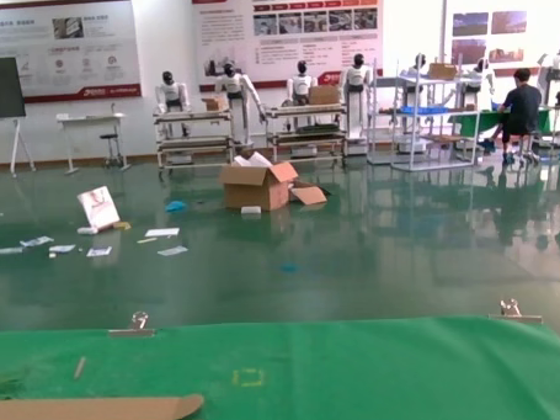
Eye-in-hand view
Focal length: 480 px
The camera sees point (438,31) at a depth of 7.25m.
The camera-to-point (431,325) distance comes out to 0.73m.
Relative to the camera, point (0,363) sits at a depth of 0.66m.
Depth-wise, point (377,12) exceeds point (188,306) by 4.38m.
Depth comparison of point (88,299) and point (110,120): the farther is point (110,120).
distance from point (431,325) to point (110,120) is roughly 7.27m
